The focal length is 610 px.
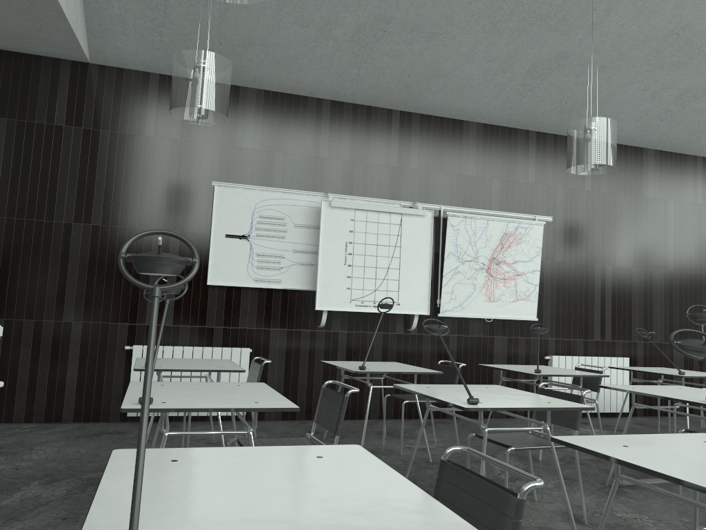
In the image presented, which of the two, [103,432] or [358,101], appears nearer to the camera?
[103,432]

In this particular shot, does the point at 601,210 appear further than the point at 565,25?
Yes

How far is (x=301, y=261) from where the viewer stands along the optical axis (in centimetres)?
603

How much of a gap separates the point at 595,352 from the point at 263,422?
3.89 m

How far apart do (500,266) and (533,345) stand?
1001mm

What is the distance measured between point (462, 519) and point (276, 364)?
15.9ft

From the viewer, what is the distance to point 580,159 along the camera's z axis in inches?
182

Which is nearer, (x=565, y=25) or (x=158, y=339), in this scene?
(x=158, y=339)

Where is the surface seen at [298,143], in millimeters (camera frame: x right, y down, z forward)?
(-548, -1225, 6188)

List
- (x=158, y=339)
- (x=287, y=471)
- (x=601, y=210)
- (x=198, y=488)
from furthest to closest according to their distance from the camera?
(x=601, y=210), (x=158, y=339), (x=287, y=471), (x=198, y=488)

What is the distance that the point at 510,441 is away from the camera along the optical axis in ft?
10.8

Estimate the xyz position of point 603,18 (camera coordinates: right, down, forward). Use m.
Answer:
(2.23, -2.20, 5.45)

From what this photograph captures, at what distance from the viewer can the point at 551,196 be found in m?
7.04

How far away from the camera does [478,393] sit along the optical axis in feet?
10.9

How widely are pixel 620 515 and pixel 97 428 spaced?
406cm

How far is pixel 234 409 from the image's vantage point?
2450 millimetres

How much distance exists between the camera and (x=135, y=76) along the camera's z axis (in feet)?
19.0

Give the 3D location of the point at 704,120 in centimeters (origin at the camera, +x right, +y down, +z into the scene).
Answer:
(404, -166, 702)

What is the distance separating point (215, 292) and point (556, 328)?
3797 millimetres

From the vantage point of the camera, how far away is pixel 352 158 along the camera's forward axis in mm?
6345

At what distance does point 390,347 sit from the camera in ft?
20.7

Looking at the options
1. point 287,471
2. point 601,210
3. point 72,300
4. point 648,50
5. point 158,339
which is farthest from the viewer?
point 601,210

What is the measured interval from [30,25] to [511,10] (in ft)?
12.8
